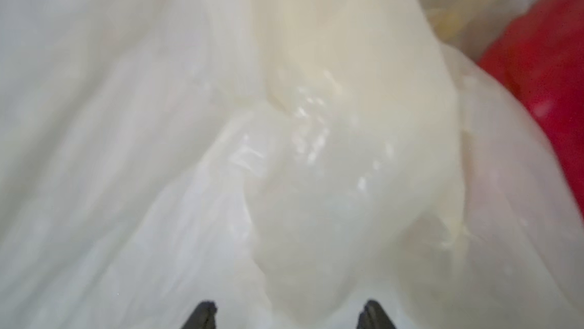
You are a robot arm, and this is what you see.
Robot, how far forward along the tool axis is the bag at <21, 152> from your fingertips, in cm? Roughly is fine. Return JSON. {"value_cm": 9}
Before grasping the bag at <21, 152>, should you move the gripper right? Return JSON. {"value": false}
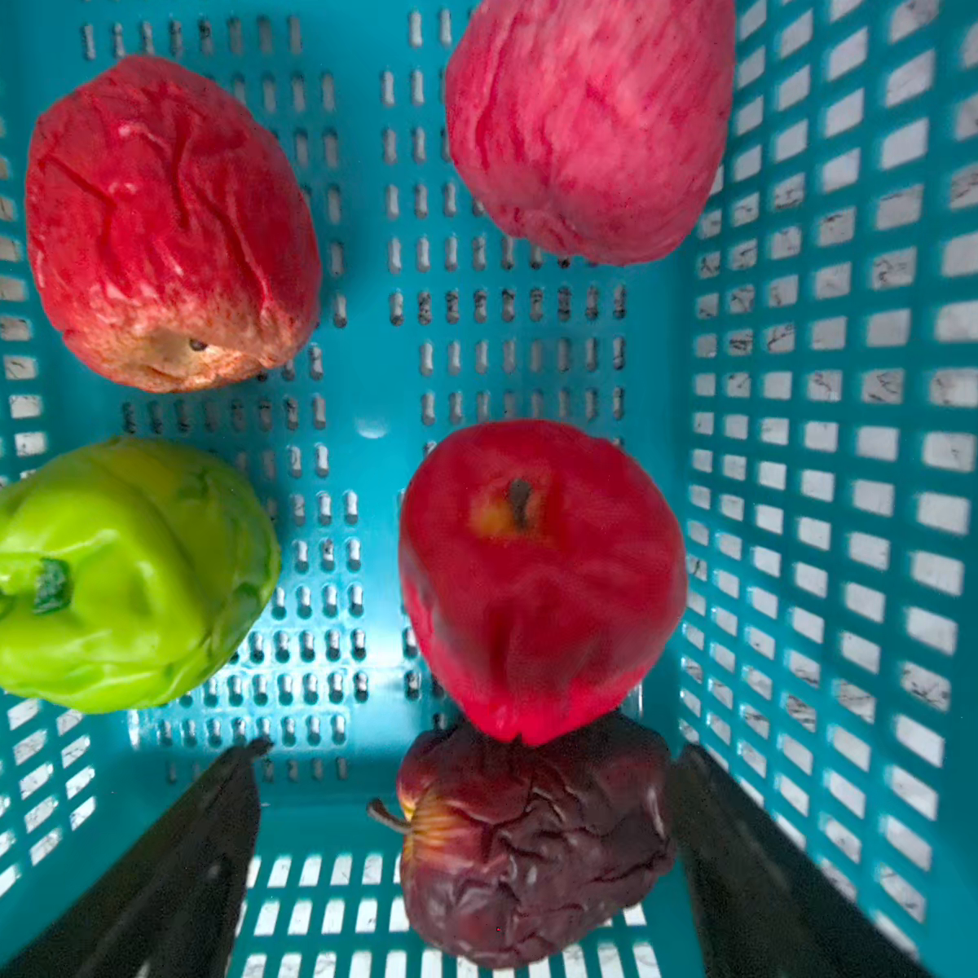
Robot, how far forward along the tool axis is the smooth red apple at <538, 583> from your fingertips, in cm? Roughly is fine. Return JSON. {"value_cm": 3}
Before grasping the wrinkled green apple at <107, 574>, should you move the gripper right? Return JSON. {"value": false}
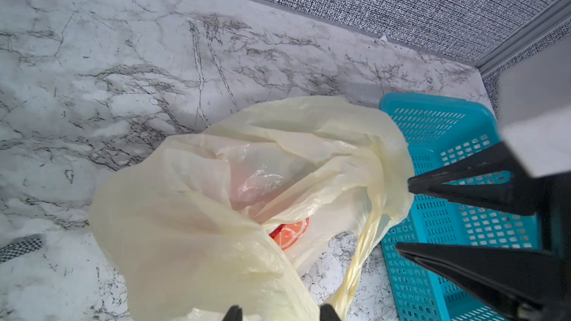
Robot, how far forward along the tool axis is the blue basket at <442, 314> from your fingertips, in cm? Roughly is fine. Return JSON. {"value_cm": 10}
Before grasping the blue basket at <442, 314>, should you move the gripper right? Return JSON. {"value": true}
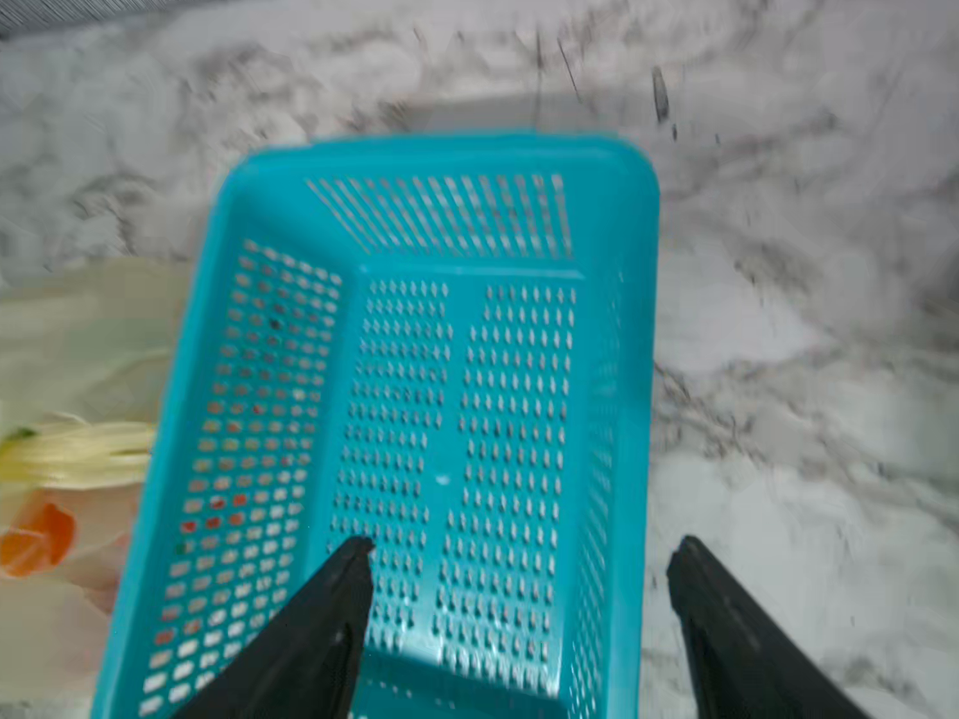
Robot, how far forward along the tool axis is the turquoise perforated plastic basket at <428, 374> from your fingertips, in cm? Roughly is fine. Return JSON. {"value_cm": 21}
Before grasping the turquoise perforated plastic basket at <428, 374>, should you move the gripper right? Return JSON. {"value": false}
